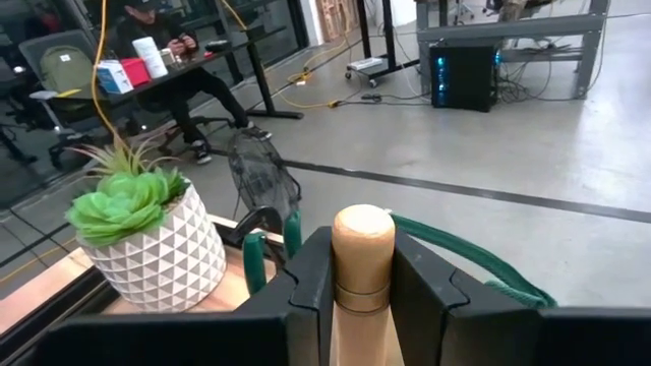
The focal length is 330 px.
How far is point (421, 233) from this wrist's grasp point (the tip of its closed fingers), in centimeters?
14.0

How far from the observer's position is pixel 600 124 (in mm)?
2128

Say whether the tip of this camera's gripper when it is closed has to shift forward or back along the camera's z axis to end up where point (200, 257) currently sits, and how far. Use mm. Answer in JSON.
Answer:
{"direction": "forward", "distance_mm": 284}

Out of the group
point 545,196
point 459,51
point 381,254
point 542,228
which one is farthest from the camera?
point 459,51

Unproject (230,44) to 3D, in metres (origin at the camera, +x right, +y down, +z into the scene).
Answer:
(-0.745, -1.030, 2.407)

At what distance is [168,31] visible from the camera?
2.576 m

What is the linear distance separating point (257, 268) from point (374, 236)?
143 millimetres

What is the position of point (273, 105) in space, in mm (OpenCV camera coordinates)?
(-593, -802, 3322)

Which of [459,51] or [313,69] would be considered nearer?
[459,51]

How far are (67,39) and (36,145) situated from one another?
1.297 m

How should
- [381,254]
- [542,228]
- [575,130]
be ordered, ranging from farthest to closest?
1. [575,130]
2. [542,228]
3. [381,254]

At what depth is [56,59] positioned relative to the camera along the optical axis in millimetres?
2565

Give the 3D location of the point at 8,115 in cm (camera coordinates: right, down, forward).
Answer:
(-309.2, -66.5, 313.1)

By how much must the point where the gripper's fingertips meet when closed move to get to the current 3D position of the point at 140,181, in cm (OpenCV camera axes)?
(-22.0, -2.2, 25.0)

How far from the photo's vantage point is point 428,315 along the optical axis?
6.7 cm

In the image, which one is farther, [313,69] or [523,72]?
[313,69]

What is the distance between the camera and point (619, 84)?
8.224 feet

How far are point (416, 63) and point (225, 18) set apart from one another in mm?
2157

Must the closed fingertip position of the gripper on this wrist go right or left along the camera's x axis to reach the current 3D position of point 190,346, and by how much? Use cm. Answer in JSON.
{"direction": "left", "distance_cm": 2.6}

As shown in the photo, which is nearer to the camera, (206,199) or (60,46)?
(206,199)

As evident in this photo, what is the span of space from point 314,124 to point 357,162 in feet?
2.770

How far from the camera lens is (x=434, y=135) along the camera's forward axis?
2434 millimetres

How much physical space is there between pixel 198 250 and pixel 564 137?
7.863 ft

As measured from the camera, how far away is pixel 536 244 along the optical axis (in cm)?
145.9

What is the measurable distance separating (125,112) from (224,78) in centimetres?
173.2

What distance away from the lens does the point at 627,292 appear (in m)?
1.194

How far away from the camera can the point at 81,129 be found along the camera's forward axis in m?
2.671
